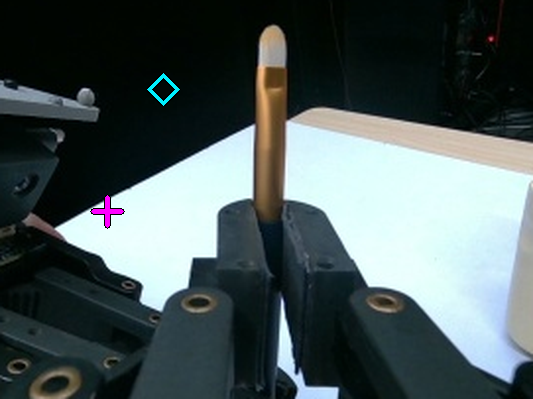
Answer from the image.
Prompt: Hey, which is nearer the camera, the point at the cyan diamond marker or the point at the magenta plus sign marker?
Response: The point at the magenta plus sign marker.

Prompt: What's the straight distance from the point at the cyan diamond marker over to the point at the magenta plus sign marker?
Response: Approximately 93.7 cm.

